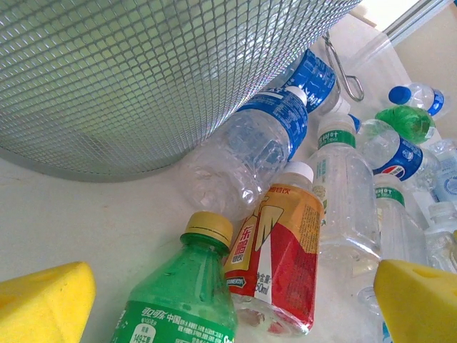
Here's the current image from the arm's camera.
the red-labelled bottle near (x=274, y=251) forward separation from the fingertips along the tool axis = 2.5 inches.
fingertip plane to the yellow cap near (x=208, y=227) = 2.7 inches.
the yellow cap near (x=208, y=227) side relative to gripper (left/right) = Left.
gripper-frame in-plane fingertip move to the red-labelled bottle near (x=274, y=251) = Right 1.0 inches, down 1.8 inches.
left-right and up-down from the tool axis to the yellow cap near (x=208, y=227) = Left 0.6 inches, down 1.3 inches.
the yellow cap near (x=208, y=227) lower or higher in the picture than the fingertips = Higher.
